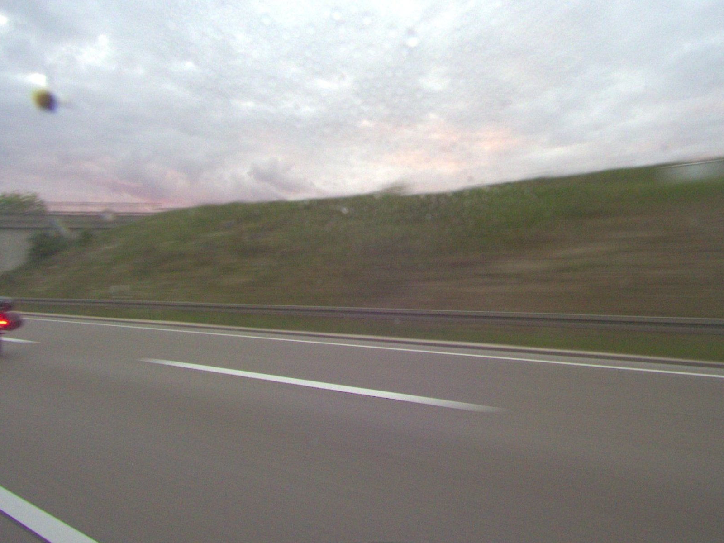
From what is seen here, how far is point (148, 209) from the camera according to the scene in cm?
4254

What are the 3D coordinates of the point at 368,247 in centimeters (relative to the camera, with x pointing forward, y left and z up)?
(2051, -30, 107)

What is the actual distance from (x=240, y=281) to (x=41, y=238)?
29.4m

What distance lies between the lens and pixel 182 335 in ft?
41.7

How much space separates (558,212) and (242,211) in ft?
69.1

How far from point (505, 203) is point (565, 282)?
6395mm

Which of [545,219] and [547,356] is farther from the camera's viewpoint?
[545,219]

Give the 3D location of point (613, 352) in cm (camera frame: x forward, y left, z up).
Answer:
(937, -547, -168)

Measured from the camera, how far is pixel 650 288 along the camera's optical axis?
1223 centimetres

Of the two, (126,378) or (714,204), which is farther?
(714,204)

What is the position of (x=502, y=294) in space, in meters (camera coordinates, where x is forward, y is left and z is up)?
(14.31, -4.59, -0.71)

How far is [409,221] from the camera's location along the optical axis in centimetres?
2100

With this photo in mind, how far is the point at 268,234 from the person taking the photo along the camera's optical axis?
84.9 feet

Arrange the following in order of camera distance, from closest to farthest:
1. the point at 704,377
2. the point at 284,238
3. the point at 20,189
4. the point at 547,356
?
the point at 704,377 < the point at 547,356 < the point at 284,238 < the point at 20,189

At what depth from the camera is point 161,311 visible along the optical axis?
2062 centimetres

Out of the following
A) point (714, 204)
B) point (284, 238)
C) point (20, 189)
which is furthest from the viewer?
point (20, 189)

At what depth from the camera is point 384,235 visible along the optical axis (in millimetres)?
20420

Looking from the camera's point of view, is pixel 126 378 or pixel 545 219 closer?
pixel 126 378

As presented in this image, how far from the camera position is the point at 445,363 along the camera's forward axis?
321 inches

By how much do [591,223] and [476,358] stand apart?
399 inches

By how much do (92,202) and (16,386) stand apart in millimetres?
41160

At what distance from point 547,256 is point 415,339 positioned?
6.52 metres

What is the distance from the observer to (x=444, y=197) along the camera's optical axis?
74.1 feet
